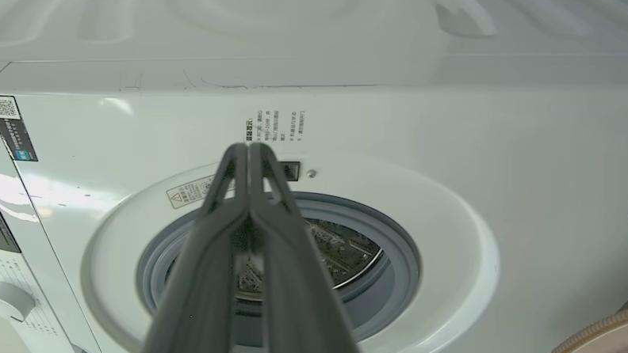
Range to the point at [155, 69]?
about 295 mm

Tell me which of the point at [496, 59] and the point at [622, 3] sits nearer to the lens.
the point at [496, 59]

The point at [405, 333] — depth?
about 599 mm

Check whether the distance from the camera to the point at [1, 192] exceeds 200 mm. Yes or no?
yes

